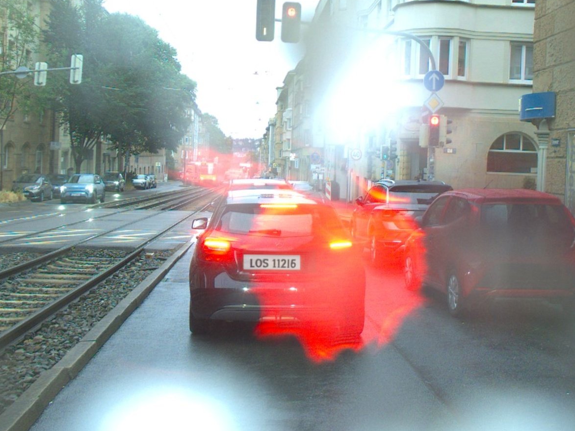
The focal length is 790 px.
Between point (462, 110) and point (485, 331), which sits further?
point (462, 110)

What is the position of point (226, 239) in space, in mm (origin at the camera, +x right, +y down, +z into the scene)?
(-586, 213, 7588)

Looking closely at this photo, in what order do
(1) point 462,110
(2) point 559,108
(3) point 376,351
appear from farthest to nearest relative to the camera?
(1) point 462,110, (2) point 559,108, (3) point 376,351

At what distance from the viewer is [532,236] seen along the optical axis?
29.8ft

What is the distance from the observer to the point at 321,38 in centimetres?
7232

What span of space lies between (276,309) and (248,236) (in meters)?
0.72

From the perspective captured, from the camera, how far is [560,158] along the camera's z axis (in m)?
17.9

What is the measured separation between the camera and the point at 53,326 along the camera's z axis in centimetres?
857

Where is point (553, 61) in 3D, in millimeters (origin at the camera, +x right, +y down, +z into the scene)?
(6175, -3421, 18370)

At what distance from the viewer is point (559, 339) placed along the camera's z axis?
27.9ft

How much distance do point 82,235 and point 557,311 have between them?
13.2 meters

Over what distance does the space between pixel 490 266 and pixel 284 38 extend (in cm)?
1394

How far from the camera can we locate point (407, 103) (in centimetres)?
3451

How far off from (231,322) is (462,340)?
2.32 metres

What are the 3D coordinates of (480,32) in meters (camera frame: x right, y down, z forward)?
(8.38, -7.59, 34.28)

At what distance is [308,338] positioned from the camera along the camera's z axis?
765 centimetres

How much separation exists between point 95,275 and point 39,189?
3225 centimetres

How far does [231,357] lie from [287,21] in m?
15.5

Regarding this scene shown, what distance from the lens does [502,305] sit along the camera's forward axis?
361 inches

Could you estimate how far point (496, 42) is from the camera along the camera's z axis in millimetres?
34409

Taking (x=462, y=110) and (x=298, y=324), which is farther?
(x=462, y=110)

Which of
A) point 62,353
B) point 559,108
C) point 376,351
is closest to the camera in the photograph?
point 62,353

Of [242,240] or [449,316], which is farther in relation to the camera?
[449,316]
